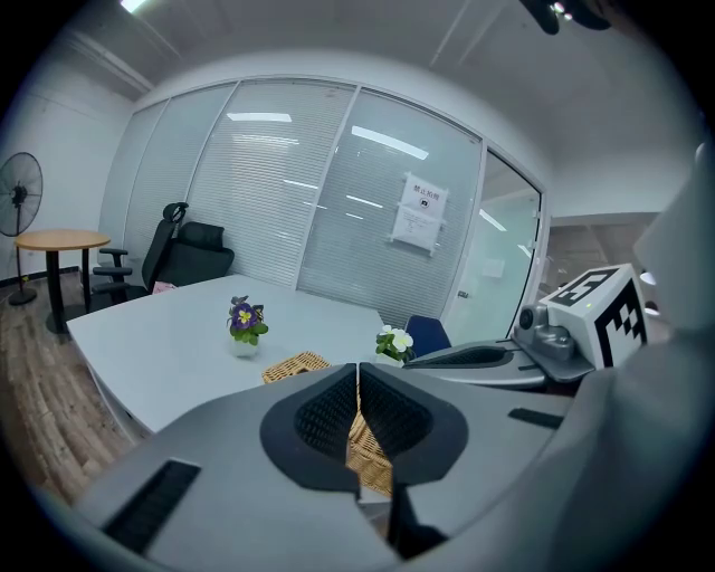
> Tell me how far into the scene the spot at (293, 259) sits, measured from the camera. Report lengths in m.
1.052
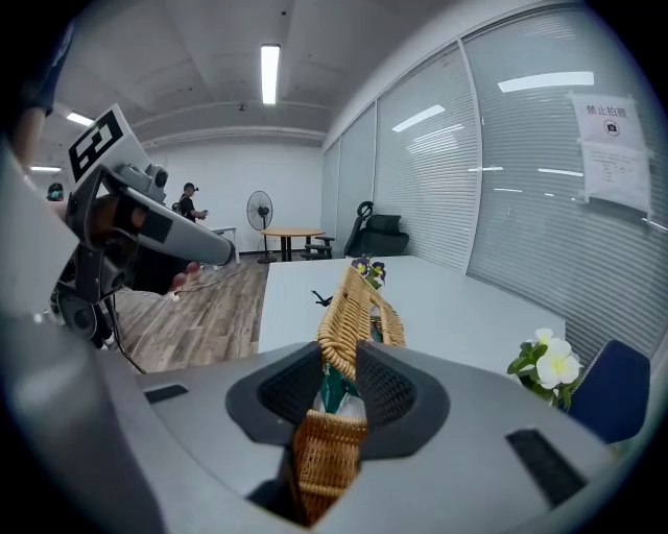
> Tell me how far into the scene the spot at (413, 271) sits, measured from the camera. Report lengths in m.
0.780
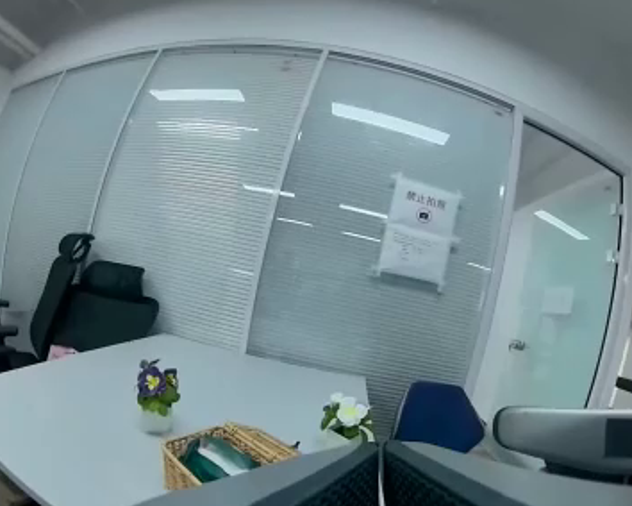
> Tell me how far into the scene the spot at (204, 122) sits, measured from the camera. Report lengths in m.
1.434
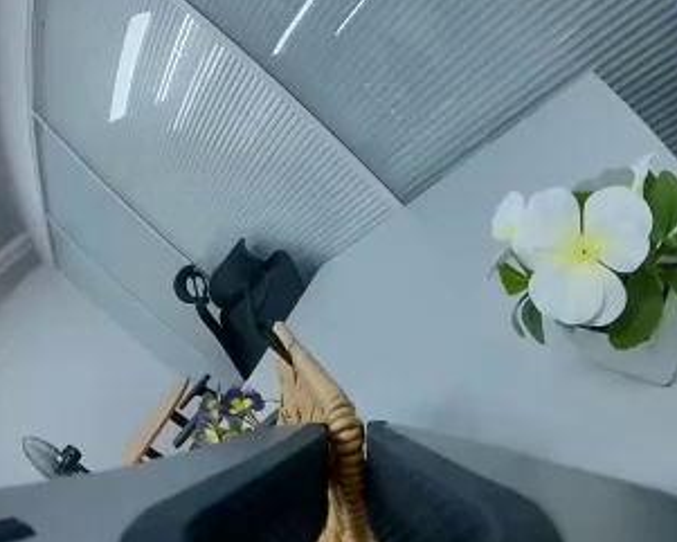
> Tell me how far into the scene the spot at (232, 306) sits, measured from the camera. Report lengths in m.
1.417
